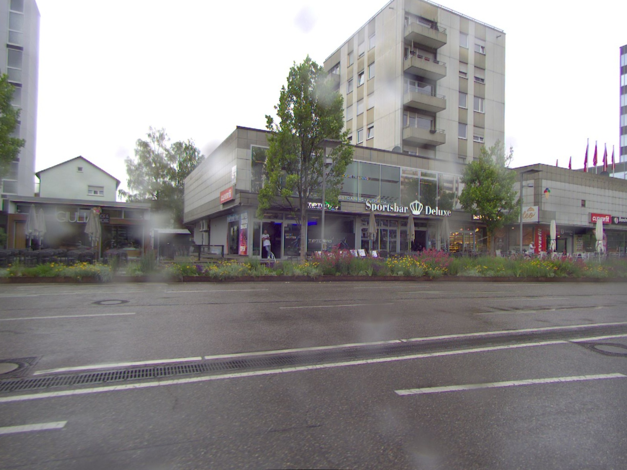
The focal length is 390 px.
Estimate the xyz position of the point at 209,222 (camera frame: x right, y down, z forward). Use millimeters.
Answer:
(-9057, -1017, 33497)

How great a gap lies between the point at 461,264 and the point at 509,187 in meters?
20.9

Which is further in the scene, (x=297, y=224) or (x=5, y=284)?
(x=297, y=224)

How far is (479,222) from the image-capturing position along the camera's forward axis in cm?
3404

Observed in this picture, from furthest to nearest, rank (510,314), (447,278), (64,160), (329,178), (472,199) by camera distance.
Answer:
1. (64,160)
2. (472,199)
3. (329,178)
4. (447,278)
5. (510,314)

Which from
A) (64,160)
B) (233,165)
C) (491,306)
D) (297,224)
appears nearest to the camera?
(491,306)

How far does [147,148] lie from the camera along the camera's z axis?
63.4 meters

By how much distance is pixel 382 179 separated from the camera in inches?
1112

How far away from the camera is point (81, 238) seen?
32.3 m

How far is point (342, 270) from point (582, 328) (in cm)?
886

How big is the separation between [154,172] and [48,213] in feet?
129

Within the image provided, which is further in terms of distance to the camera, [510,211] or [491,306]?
[510,211]

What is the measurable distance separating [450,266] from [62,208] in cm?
2659

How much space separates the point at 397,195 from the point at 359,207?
4.11 meters

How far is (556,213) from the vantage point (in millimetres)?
32255

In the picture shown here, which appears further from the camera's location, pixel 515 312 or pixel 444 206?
pixel 444 206

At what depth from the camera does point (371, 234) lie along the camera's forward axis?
923 inches

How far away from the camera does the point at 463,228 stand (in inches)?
1273

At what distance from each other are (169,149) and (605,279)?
67162mm

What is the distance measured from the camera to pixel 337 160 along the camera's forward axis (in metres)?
21.5

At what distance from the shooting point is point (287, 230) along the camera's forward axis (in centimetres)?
2503

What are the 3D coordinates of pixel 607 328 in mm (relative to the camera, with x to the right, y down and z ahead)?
(5421, 1662, 7140)

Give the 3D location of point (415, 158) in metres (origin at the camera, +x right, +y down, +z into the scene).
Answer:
(7.87, -5.65, 29.86)
